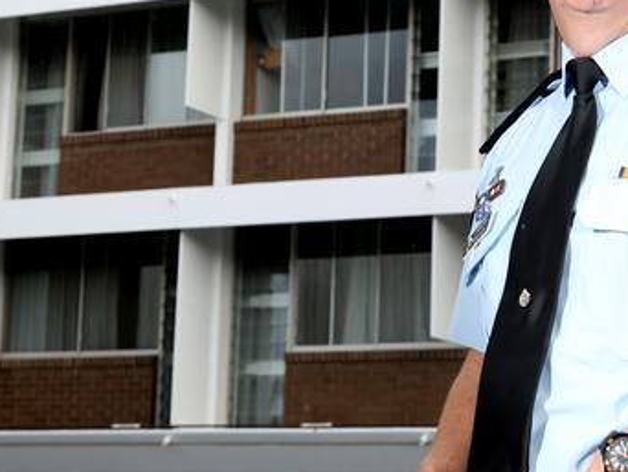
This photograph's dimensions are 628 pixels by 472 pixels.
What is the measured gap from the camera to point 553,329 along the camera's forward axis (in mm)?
2425

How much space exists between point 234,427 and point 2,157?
436cm

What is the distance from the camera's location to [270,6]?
22.9 m

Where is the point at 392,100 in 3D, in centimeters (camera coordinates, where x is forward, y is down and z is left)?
(2213, -134, -77)

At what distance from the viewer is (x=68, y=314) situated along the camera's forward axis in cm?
2356

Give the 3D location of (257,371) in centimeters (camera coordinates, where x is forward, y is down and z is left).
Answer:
(2254, 136, 56)

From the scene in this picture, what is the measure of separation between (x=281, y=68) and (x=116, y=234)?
2458 millimetres

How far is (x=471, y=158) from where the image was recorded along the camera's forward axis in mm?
21297

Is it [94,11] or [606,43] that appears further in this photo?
[94,11]

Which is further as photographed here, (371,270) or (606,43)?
(371,270)

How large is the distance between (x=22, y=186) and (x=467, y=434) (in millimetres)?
21770

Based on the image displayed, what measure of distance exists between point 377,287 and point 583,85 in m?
19.4

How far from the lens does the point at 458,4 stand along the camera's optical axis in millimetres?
21345

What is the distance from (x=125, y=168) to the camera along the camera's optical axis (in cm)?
2326

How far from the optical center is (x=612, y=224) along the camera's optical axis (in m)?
2.39

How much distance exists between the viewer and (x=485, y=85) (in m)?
21.6

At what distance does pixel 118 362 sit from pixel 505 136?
66.8 feet

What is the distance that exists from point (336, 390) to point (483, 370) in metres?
19.4

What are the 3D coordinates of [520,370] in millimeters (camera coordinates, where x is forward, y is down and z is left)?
(2427, 145, -223)

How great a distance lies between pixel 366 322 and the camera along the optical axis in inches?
866
